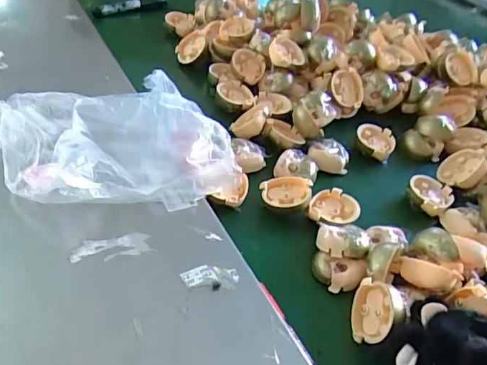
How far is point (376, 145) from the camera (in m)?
0.555
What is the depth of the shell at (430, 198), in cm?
50.6
